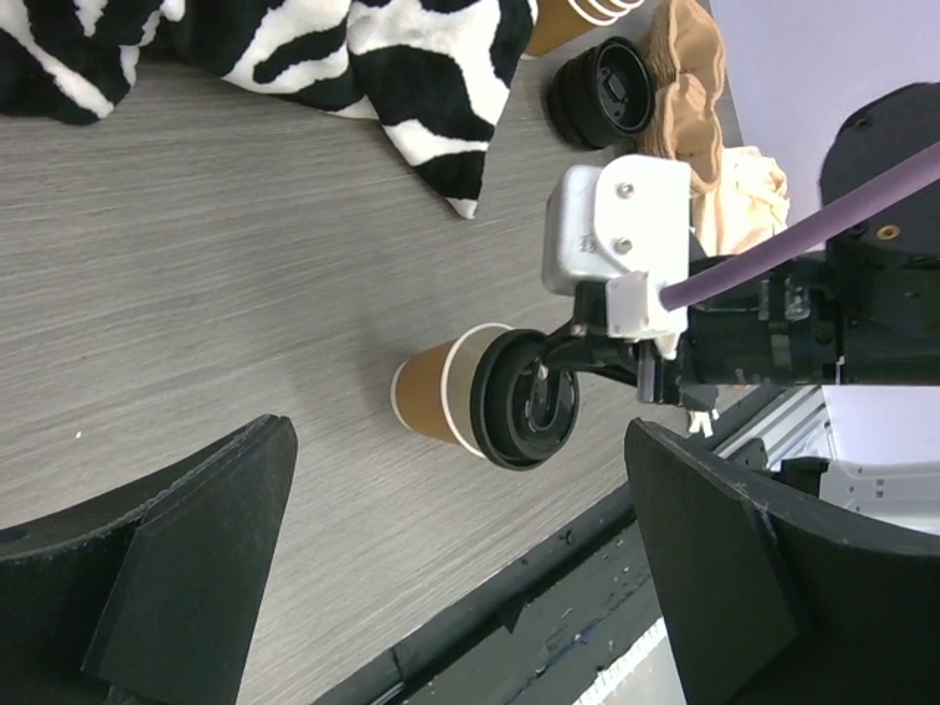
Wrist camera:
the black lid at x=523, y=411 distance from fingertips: 19cm
